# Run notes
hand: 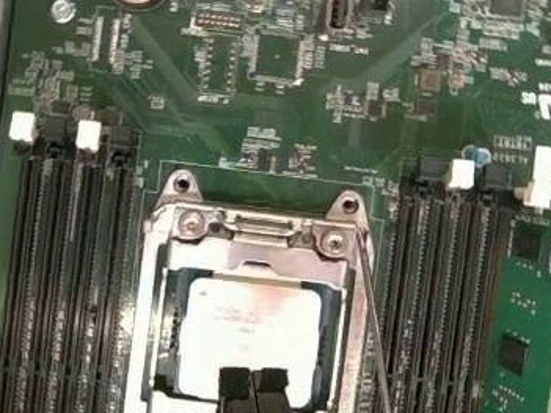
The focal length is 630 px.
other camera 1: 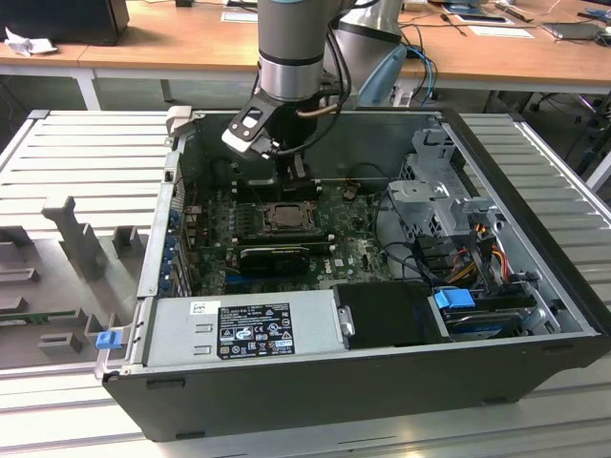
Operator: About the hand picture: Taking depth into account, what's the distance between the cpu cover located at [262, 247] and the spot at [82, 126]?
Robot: They're about 6.8 centimeters apart.
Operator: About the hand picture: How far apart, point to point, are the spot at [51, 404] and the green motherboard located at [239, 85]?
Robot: Looks like 12.2 centimeters.
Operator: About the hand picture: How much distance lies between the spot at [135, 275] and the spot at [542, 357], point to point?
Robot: 12.5 centimeters or so.
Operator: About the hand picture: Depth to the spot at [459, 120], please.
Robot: About 21.1 centimeters.
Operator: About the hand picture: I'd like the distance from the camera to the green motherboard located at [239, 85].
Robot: Roughly 20.3 centimeters.
